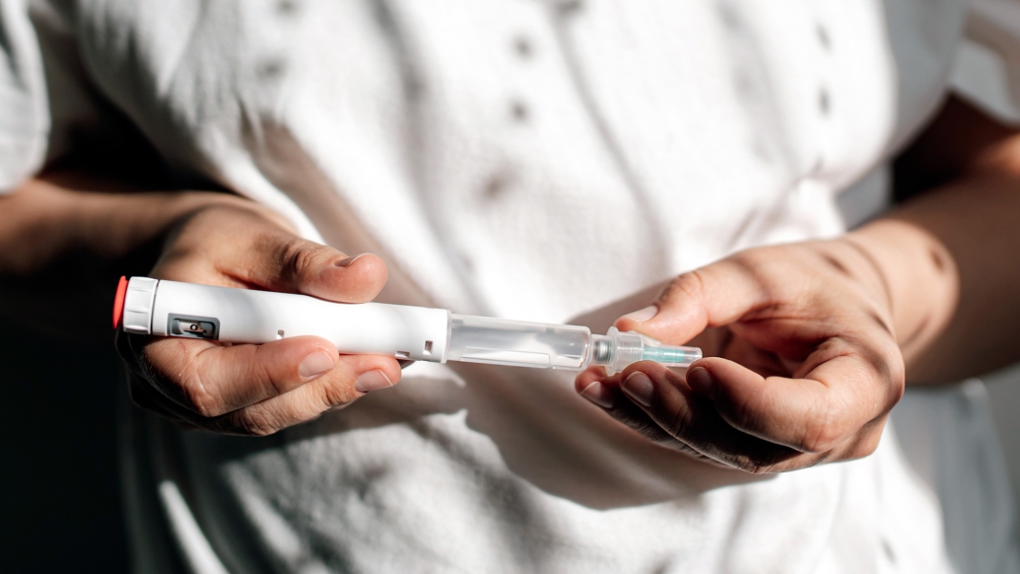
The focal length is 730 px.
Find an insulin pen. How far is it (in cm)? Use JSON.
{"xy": [374, 325], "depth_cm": 22.0}
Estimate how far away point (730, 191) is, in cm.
26.7
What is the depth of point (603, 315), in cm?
26.9
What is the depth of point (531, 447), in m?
0.262
